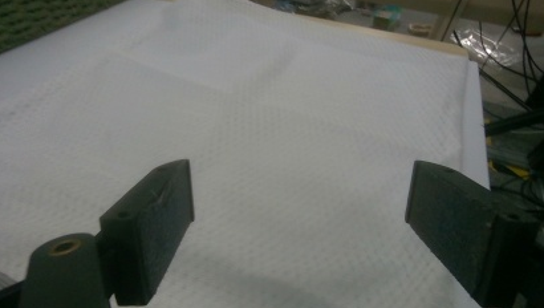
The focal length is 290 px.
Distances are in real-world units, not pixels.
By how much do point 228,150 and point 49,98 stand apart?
0.626 feet

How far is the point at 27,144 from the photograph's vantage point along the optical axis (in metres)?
0.236

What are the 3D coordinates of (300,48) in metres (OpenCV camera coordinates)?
(0.035, -0.127, 0.348)

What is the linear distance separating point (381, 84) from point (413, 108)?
0.147 feet

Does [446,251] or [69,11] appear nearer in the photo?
[446,251]

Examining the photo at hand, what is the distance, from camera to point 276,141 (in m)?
0.245

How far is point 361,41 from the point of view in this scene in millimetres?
363

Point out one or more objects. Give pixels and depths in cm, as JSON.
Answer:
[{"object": "cloth", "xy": [291, 129], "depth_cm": 25.5}]

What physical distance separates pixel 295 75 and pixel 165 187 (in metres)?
0.257

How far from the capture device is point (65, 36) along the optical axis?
14.37 inches

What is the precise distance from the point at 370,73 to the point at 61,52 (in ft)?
1.173

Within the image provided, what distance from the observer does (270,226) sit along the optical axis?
0.192 metres

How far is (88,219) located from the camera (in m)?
0.190

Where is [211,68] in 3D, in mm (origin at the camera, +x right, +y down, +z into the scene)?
(-66, -94, 318)

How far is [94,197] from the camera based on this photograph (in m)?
0.203

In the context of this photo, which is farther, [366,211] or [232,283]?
[366,211]

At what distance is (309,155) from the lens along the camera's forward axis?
23.5 centimetres

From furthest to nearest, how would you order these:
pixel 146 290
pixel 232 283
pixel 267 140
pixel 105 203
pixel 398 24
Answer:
pixel 398 24, pixel 267 140, pixel 105 203, pixel 232 283, pixel 146 290
